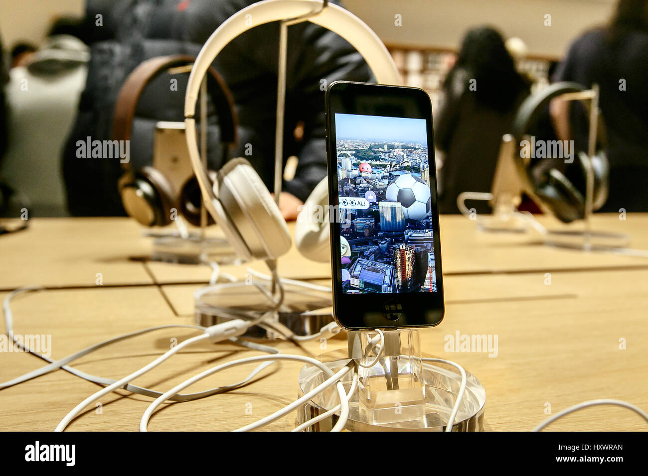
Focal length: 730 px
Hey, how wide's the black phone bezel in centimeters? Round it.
6 centimeters
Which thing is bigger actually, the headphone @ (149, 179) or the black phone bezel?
the headphone
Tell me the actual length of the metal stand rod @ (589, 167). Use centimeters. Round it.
20 centimeters
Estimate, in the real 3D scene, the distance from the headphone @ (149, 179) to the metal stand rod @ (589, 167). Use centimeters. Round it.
51 centimeters
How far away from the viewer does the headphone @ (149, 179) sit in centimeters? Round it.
73 centimeters
